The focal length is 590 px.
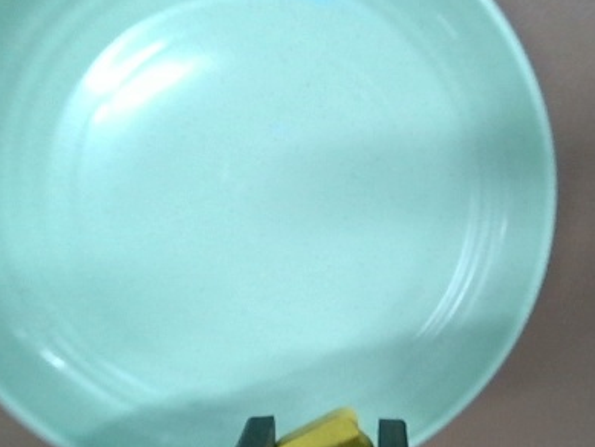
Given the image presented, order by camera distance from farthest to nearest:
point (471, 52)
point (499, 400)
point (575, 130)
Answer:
1. point (499, 400)
2. point (575, 130)
3. point (471, 52)

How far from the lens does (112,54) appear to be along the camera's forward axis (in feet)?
0.657

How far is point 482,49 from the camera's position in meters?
0.181

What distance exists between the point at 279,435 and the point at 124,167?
0.111 m

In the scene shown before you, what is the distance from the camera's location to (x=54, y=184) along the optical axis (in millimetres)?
207

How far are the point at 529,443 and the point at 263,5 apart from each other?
19.5 cm

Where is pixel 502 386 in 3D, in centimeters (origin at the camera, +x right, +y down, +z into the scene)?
(8.2, 6.5, 22.6)

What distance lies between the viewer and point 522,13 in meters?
0.199

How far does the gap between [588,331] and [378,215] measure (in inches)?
3.84

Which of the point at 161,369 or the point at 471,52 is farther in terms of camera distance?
the point at 161,369

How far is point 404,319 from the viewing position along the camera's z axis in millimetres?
216

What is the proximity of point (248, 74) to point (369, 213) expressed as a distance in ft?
0.205

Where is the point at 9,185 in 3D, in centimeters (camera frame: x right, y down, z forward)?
(-9.2, -1.2, 20.4)

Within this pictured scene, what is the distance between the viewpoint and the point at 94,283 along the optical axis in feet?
0.704

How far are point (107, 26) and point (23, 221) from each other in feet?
0.228

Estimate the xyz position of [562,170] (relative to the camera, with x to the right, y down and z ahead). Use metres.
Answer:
(0.098, -0.020, 0.209)

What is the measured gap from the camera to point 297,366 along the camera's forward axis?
0.722 ft

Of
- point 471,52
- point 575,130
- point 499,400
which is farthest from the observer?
point 499,400

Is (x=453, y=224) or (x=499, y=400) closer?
(x=453, y=224)

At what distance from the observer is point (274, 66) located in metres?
0.200

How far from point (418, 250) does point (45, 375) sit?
0.135m

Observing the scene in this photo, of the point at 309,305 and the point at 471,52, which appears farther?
the point at 309,305

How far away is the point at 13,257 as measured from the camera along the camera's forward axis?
0.207 meters
